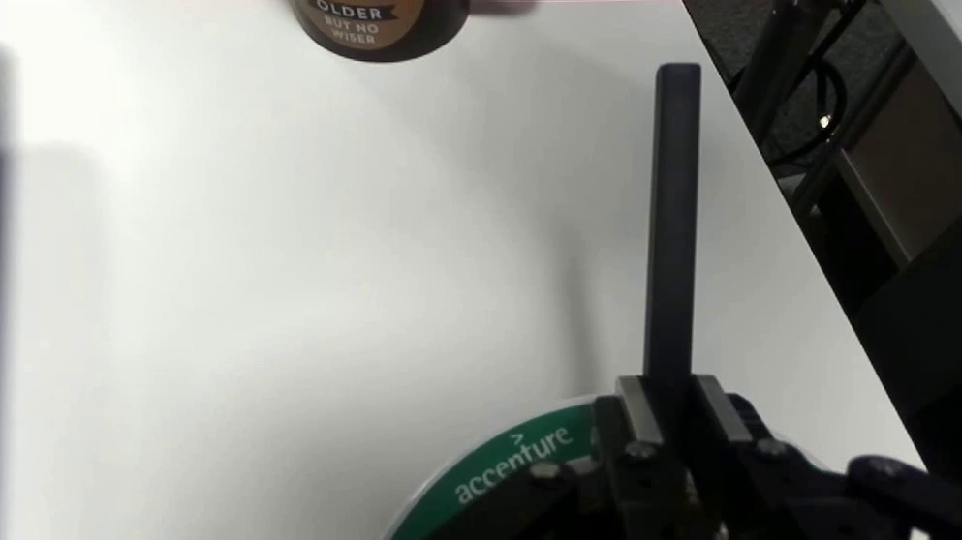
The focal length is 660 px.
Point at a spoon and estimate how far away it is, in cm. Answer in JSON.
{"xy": [675, 212], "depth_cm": 16.8}
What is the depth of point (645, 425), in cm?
13.9
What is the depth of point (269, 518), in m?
0.228
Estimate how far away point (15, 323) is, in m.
0.252
